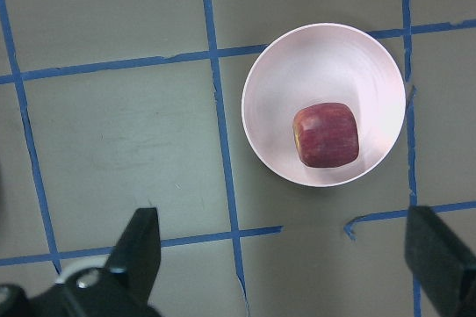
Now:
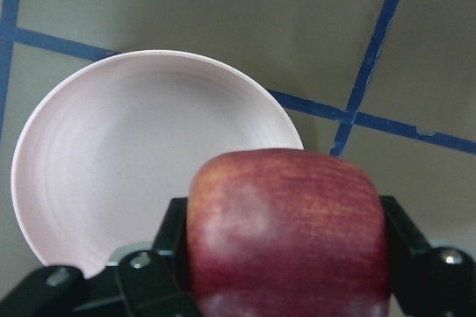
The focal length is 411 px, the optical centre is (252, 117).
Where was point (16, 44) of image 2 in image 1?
[219, 58]
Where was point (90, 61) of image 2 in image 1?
[259, 53]
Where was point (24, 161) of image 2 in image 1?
[245, 114]
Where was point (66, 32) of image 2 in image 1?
[242, 43]
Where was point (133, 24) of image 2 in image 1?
[274, 25]
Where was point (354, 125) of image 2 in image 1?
[412, 34]
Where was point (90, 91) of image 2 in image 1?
[266, 66]
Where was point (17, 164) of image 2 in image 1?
[244, 116]
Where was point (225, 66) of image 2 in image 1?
[331, 24]
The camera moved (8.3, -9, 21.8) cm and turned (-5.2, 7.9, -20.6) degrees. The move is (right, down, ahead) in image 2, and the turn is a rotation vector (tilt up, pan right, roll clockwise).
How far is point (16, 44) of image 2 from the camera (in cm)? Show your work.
Same point in image 1: (219, 58)
Lens distortion: small
With the camera's turn undone = (219, 58) rotated by (5.2, -7.9, 20.6) degrees = (192, 0)
Disparity in x = 192 - 16 = 176 px
Pixels from centre = 192 - 252 = -60 px
Depth = (focal length × move right - pixels from centre × move ahead) / disparity = (411 × 8.3 - (-60) × 21.8) / 176 = (3411.3 - (-1308)) / 176 = 4719.3 / 176 = 26.8 cm
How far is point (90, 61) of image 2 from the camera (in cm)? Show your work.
Same point in image 1: (259, 53)
Lens distortion: small
With the camera's turn undone = (259, 53) rotated by (5.2, -7.9, 20.6) degrees = (232, 11)
Disparity in x = 232 - 90 = 142 px
Pixels from centre = 232 - 252 = -20 px
Depth = (focal length × move right - pixels from centre × move ahead) / disparity = (411 × 8.3 - (-20) × 21.8) / 142 = (3411.3 - (-436)) / 142 = 3847.3 / 142 = 27.1 cm
